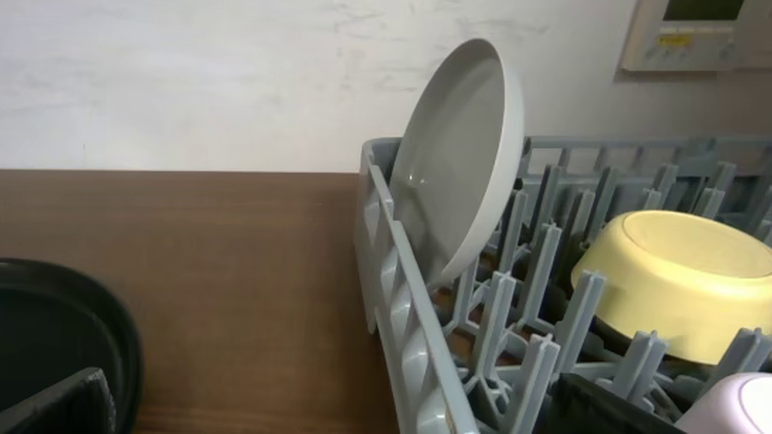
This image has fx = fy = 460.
Relative to the gripper's fingertips, the pink cup is positioned 0.146 m right, 0.055 m down and 0.048 m forward.
The straight-line distance between the gripper tips and the yellow bowl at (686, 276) is 0.259 m.
